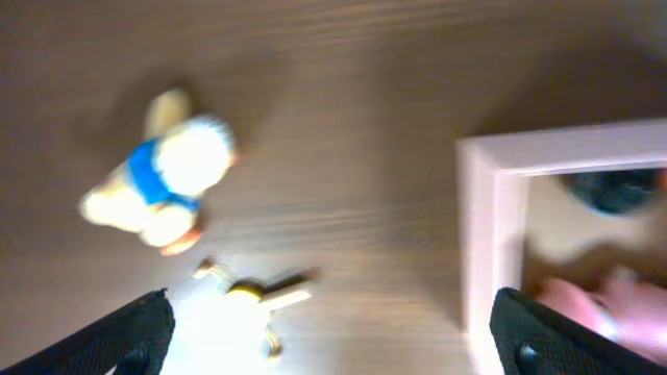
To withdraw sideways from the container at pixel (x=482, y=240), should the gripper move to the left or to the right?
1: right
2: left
2
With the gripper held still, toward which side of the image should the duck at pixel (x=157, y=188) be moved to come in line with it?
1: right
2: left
1
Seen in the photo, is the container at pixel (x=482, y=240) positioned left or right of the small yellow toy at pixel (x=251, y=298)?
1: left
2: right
2
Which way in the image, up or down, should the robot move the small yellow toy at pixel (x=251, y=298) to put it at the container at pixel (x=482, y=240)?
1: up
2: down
1
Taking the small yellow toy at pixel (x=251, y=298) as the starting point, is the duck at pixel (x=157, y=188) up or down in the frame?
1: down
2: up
2
